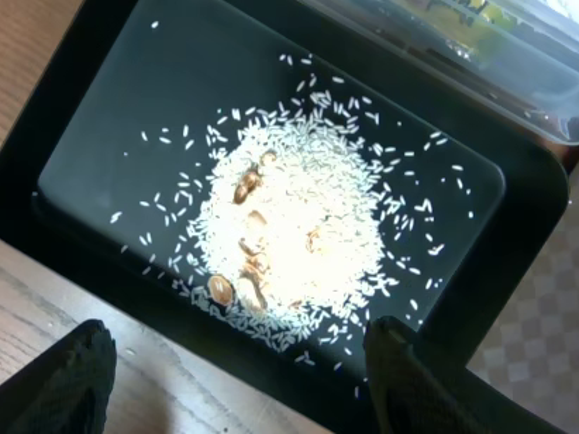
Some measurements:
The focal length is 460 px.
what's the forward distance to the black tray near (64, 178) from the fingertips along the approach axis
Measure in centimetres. 17.8 centimetres
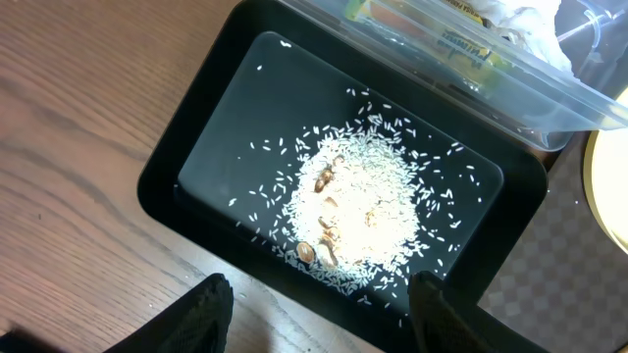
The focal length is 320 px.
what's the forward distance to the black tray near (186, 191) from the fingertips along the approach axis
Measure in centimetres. 17.2 centimetres
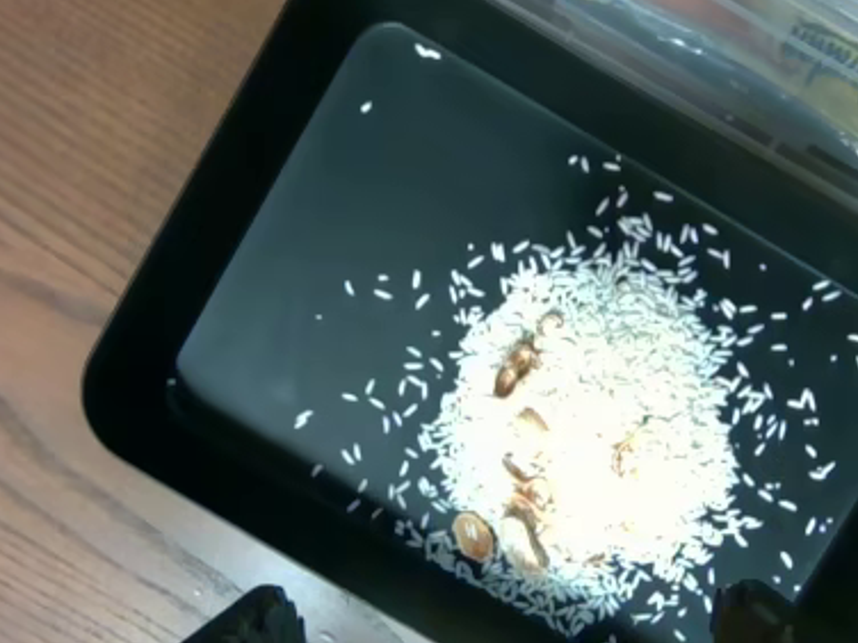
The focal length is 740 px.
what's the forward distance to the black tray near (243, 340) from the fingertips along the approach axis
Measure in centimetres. 18.0 centimetres
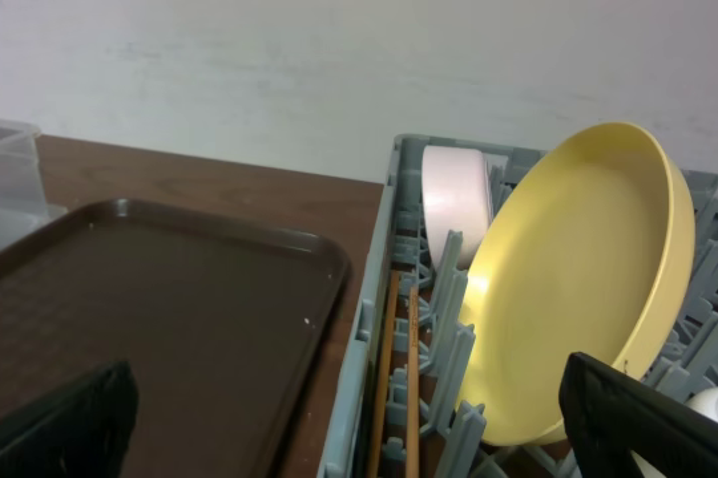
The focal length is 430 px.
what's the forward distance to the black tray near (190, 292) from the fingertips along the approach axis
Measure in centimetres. 24.8 centimetres
